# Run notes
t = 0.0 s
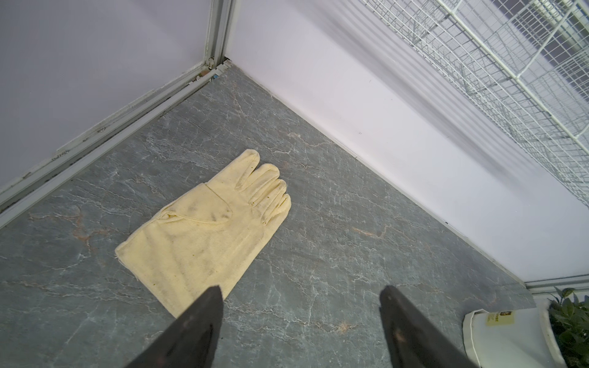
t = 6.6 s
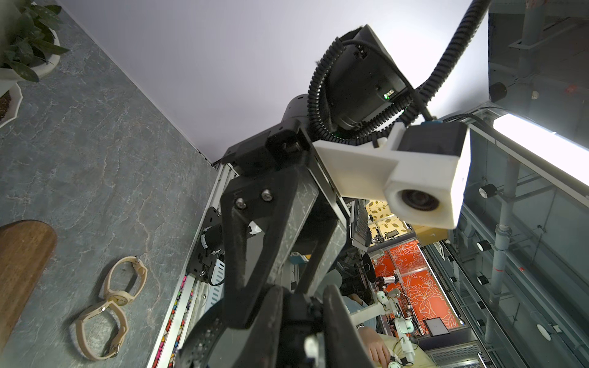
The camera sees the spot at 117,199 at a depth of 0.404 meters.
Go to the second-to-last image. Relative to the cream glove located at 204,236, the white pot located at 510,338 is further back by 0.087 meters.
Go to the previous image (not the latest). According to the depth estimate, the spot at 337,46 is 0.435 meters from the camera.
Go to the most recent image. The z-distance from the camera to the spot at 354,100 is 0.146 meters.
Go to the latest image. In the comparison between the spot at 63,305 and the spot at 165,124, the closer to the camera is the spot at 63,305.
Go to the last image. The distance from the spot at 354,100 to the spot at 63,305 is 0.450 meters.
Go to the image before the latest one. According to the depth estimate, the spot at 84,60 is 0.259 meters from the camera.
